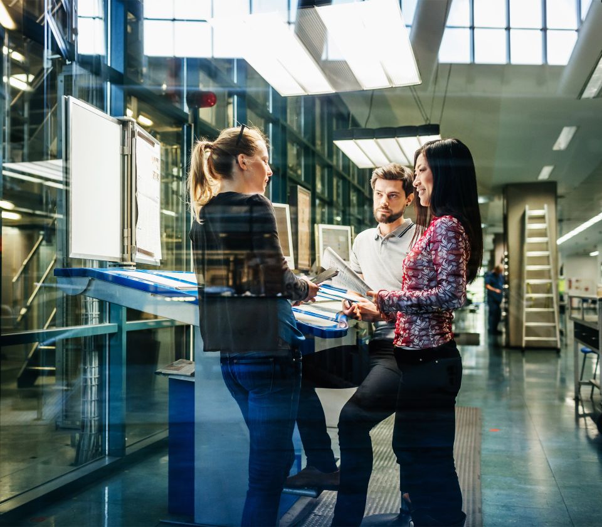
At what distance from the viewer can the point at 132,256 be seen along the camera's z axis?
276cm

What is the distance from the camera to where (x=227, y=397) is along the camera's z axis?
221 centimetres

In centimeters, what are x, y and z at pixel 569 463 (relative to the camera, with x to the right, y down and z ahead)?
(124, 92, 265)

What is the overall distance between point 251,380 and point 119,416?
1891 mm

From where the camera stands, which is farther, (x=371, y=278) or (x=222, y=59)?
(x=222, y=59)

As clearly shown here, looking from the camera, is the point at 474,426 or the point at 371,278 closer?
the point at 371,278

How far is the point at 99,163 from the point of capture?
2.64 m

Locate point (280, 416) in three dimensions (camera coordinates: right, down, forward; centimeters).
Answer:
(-7, 51, 190)

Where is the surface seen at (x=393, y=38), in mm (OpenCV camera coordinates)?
(376, -915, 2328)

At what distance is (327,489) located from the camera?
2273 mm

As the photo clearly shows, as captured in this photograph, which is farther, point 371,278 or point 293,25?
point 293,25

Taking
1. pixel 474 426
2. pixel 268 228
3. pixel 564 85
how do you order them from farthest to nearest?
pixel 474 426
pixel 564 85
pixel 268 228

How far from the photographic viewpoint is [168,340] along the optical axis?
3371 millimetres

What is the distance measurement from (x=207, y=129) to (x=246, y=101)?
0.72ft

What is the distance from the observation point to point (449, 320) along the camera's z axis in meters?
1.89

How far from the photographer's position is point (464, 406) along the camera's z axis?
2305mm

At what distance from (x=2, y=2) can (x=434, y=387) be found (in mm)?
2822

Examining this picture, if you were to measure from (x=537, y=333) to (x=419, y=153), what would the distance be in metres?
1.00

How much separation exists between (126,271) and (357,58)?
127 centimetres

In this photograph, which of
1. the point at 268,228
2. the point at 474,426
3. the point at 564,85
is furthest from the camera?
the point at 474,426

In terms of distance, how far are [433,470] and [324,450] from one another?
431 mm

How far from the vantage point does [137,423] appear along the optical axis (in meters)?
3.28

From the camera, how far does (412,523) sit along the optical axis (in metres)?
2.15
